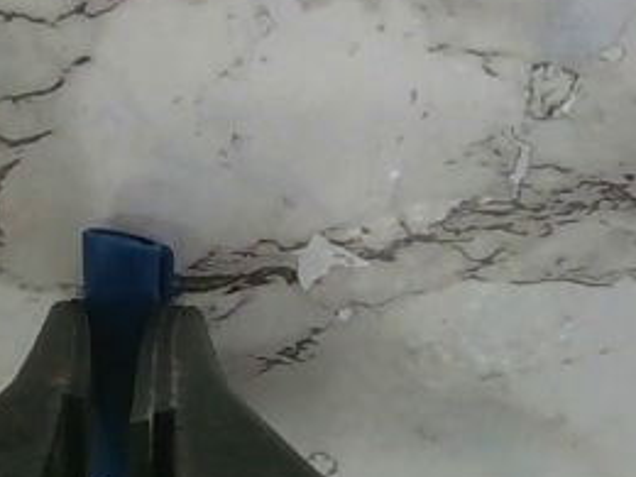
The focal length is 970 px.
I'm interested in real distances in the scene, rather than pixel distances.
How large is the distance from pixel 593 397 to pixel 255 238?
6.2 centimetres

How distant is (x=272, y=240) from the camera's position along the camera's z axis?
15.4 centimetres

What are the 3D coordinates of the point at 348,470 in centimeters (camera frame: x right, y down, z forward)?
(0.5, 4.0, 16.9)

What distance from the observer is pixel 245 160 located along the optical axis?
0.149 metres

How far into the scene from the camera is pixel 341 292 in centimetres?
15.8

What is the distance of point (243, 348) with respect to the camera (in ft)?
0.522

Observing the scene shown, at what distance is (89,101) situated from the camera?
0.143 meters

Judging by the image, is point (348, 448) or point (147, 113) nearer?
point (147, 113)

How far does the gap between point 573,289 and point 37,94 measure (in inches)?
3.54

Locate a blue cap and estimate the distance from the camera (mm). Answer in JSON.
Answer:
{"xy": [121, 267], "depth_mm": 141}

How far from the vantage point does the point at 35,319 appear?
0.154 meters

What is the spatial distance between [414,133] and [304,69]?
20 millimetres

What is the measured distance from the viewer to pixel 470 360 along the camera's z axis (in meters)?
0.164

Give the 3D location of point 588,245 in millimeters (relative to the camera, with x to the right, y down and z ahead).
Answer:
(42, 1, 159)

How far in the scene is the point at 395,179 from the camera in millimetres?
152

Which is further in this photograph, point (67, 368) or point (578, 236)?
point (578, 236)

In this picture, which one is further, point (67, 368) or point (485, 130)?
point (485, 130)
